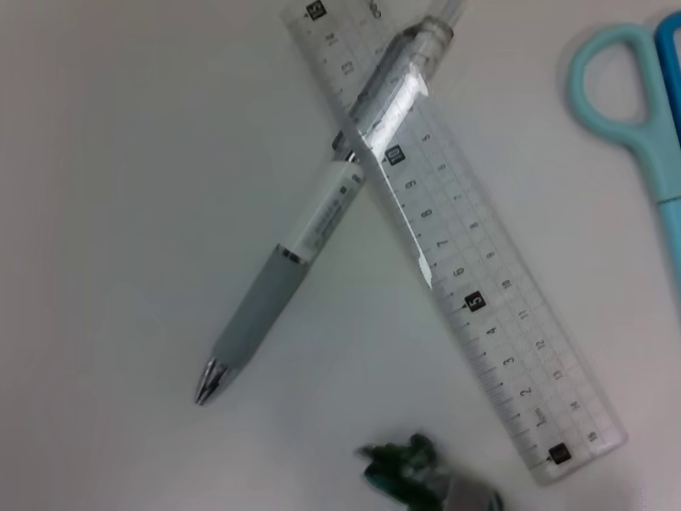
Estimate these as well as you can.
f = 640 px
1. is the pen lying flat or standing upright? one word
Flat
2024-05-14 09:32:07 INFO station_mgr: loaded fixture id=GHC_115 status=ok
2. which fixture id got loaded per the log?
The log shows fixture id GHC_115 was loaded.
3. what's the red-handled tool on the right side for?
Handles are blue, not red; it's scissors, for cutting.
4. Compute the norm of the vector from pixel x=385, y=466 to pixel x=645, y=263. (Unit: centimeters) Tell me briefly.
~9.5cm
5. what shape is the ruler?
It's a long, thin rectangle with slightly rounded corners.
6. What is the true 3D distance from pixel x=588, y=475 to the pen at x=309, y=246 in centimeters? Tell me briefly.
I'd say 10.4cm.
